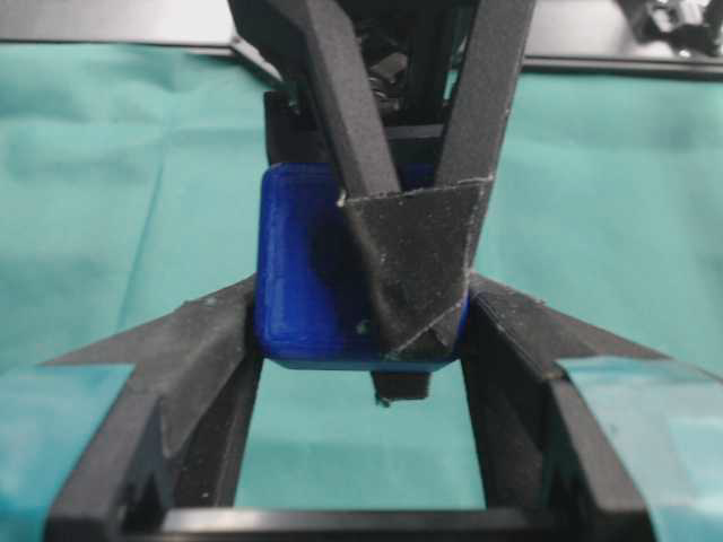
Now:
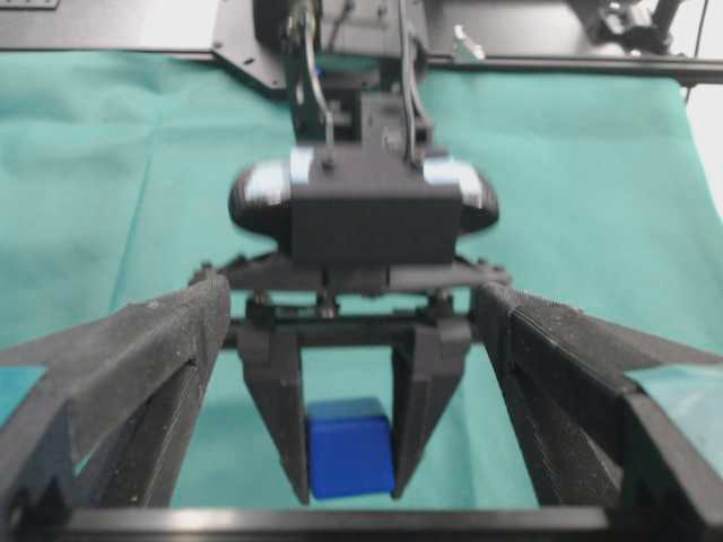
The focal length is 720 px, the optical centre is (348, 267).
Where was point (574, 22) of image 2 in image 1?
[619, 17]
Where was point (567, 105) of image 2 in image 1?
[610, 111]
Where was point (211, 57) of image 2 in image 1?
[229, 52]
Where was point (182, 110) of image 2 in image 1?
[197, 110]
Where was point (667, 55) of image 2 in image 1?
[718, 57]
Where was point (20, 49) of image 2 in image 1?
[29, 40]
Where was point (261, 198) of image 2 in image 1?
moved
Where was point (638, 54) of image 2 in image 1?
[688, 56]
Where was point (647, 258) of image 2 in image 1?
[695, 285]
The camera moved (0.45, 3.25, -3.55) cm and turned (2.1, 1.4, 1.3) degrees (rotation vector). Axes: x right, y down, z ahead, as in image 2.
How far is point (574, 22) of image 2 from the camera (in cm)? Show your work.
Same point in image 1: (619, 17)
Lens distortion: small
Without the rotation = (619, 17) rotated by (-2.1, -1.4, -1.3) degrees = (591, 43)
Parallax in y = 43 − 22 = 21 px
Pixels from centre = 43 − 267 = -224 px
Depth = (focal length × move down − pixels from centre × move ahead) ÷ parallax = (720 × 3.25 − (-224) × (-3.55)) ÷ 21 = (2340 − 795.2) ÷ 21 = 1544.8 ÷ 21 = 73.6 cm
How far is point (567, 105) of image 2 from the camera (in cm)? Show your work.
Same point in image 1: (610, 111)
Lens distortion: small
Without the rotation = (610, 111) rotated by (-2.1, -1.4, -1.3) degrees = (585, 134)
Parallax in y = 134 − 105 = 29 px
Pixels from centre = 134 − 267 = -133 px
Depth = (focal length × move down − pixels from centre × move ahead) ÷ parallax = (720 × 3.25 − (-133) × (-3.55)) ÷ 29 = (2340 − 472.15) ÷ 29 = 1867.85 ÷ 29 = 64.4 cm
